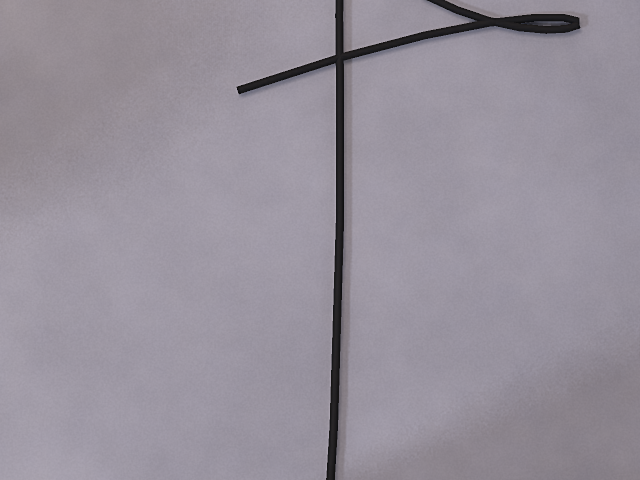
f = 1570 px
In this picture, how far from the camera is the surface at (520, 19)? Round it. -> 0.60 m
Tell me how far into the scene the surface at (342, 182) sits, measured from the camera. Round it. -> 0.59 m
What's the range from the camera to the surface at (565, 101)? Round it. -> 0.60 m
Give me the depth of the surface at (104, 447). Round it. -> 0.56 m
What distance separates the surface at (359, 49) from the camera? Round it. -> 0.60 m
The surface at (337, 240) — depth? Round it. -> 0.58 m
